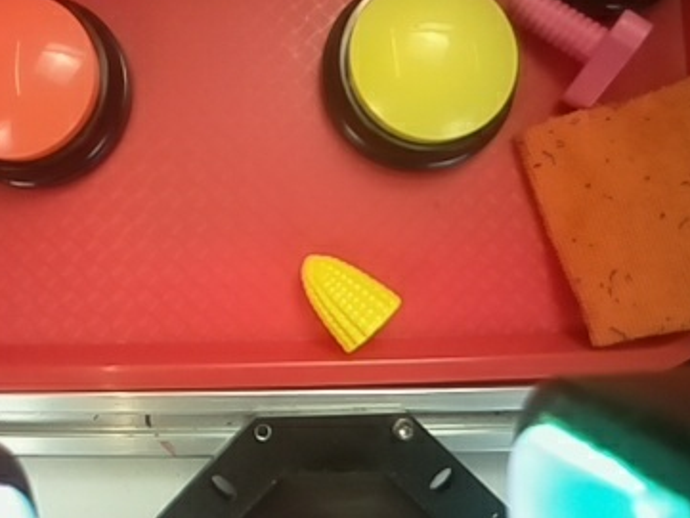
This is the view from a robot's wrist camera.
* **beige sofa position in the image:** Not in frame.
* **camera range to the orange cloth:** 27.9 cm.
